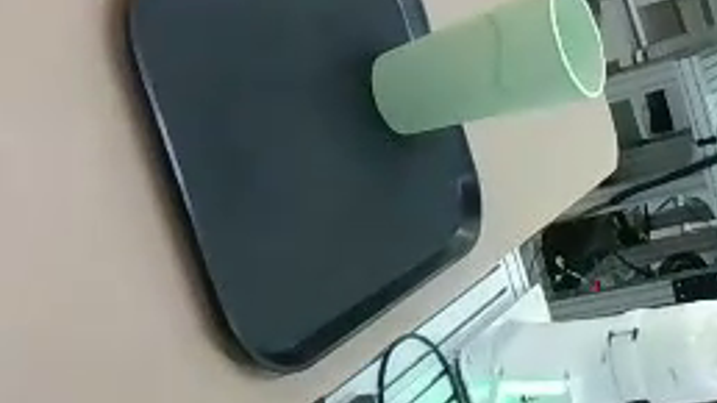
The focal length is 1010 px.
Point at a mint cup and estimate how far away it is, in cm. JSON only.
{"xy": [523, 56], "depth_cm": 68.1}
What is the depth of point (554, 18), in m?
0.66
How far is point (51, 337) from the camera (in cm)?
47.4
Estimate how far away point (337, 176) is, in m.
0.69
